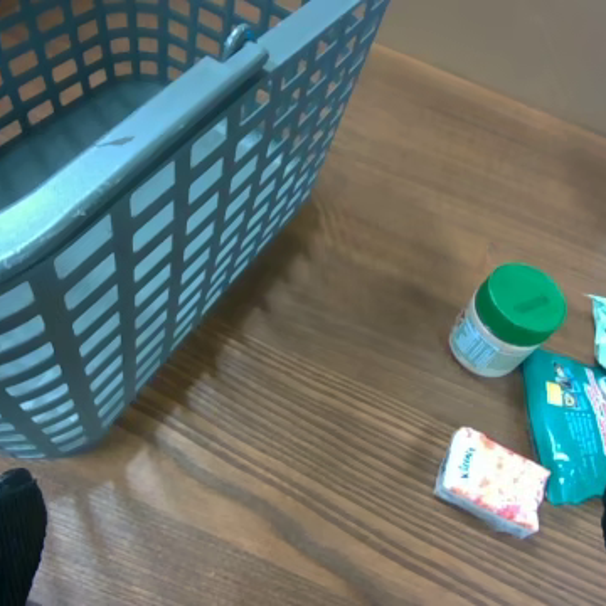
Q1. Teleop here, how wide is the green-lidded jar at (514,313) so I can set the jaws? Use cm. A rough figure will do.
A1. My estimate is 6 cm.

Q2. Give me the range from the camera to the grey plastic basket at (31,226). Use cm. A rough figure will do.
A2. Close to 14 cm.

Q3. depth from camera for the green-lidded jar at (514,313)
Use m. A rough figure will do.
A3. Roughly 0.41 m.

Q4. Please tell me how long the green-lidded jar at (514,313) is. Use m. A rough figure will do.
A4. around 0.10 m

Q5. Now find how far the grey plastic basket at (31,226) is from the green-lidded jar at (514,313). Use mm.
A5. Estimated: 348 mm.

